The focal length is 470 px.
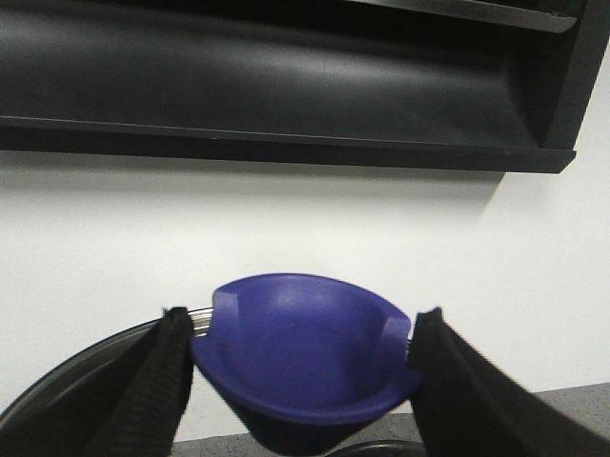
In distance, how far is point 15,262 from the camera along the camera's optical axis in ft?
1.236

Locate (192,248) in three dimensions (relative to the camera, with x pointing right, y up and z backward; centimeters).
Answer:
(-10.1, -3.5, -41.6)

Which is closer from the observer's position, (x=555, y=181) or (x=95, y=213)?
(x=95, y=213)

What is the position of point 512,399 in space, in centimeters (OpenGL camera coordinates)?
(3.3, -3.1, -7.6)

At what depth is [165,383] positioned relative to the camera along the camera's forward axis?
92 mm

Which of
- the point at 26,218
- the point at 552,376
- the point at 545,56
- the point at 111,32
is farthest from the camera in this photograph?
the point at 552,376

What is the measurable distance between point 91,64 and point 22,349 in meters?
0.248

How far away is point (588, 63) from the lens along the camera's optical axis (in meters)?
0.386

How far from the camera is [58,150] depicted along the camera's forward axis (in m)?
0.307

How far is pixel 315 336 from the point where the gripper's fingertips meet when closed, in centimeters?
2.7

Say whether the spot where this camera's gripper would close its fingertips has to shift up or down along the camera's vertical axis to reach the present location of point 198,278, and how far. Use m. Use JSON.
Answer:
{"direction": "down", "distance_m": 0.029}

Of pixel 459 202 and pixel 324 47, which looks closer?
pixel 324 47

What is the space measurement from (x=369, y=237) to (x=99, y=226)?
9.66 inches

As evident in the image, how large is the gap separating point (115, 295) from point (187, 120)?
17.7cm

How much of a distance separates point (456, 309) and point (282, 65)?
0.330 metres

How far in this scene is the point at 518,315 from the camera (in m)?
0.550

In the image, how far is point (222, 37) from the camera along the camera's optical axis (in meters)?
0.349

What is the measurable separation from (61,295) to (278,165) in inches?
8.36

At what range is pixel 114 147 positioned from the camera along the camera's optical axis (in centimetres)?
31.5

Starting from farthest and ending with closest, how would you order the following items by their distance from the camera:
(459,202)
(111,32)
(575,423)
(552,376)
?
(552,376)
(459,202)
(111,32)
(575,423)

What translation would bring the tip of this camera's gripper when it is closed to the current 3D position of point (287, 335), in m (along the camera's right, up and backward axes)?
(-0.005, -0.005, -0.025)

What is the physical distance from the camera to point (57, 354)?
1.339 feet

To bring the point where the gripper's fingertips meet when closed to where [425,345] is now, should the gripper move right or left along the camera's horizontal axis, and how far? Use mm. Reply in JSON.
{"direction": "right", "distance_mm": 27}

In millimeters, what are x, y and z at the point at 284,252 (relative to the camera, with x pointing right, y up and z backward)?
(-20, -41, -444)

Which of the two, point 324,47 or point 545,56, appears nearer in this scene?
point 324,47

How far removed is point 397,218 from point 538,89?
0.168 m

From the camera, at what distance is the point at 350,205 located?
45.0cm
